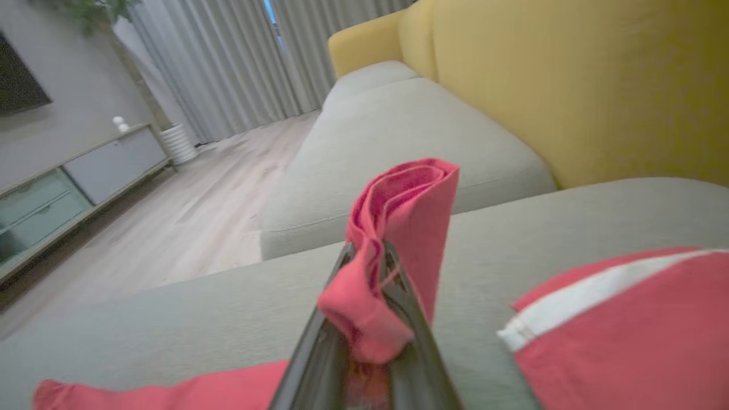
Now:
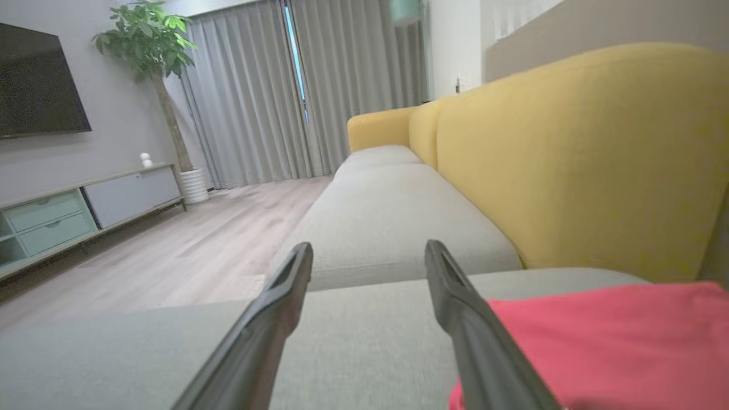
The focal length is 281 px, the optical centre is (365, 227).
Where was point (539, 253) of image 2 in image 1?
[577, 165]
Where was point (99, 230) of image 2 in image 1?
[93, 207]
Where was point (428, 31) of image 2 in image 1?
out of view
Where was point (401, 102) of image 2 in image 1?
[386, 7]
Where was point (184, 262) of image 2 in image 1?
[185, 227]
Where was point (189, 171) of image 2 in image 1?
[169, 128]
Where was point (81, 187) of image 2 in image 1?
[60, 166]
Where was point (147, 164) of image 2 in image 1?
[123, 128]
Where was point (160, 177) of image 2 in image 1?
[140, 141]
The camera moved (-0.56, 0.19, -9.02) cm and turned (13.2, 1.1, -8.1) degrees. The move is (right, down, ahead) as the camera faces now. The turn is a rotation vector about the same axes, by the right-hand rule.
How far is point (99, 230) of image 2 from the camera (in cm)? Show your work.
Match in image 1: (93, 207)
Lens distortion: too large to triangulate
Estimated depth ≈ 190.8 cm
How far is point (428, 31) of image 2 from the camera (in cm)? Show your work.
Match in image 1: out of view, so can't triangulate
Estimated depth ≈ 286.0 cm
